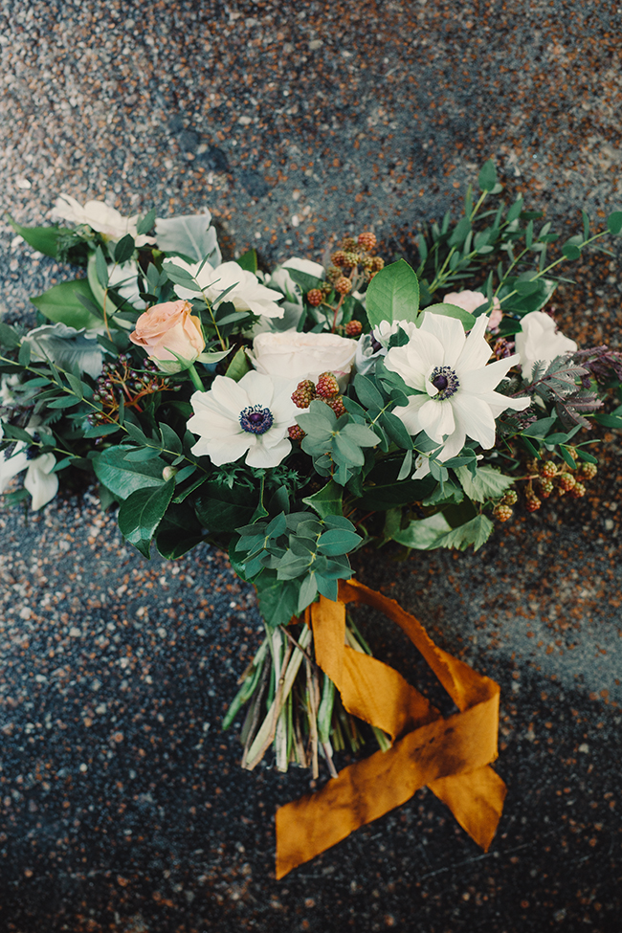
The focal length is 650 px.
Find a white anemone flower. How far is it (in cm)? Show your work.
Location: (452, 385)
Endpoints: (434, 314), (463, 446)
Size in the image = sqrt((463 - 434)^2 + (446 - 314)^2) = 135 px
True size ≈ 7.5 cm
Depth = focal length * true size / size in the image = 650 * 7.5 / 135 = 36.1 cm
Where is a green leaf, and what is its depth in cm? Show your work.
Location: (144, 514)
Endpoints: (130, 543), (169, 479)
Size in the image = sqrt((169 - 130)^2 + (543 - 479)^2) = 75 px
True size ≈ 4.7 cm
Depth = focal length * true size / size in the image = 650 * 4.7 / 75 = 40.7 cm
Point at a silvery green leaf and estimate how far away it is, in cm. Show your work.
Location: (66, 348)
Endpoints: (27, 334), (101, 361)
Size in the image = sqrt((101 - 27)^2 + (361 - 334)^2) = 79 px
True size ≈ 6.3 cm
Depth = focal length * true size / size in the image = 650 * 6.3 / 79 = 51.8 cm
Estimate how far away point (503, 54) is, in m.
0.562
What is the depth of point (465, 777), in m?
0.551
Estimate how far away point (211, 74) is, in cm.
56.2
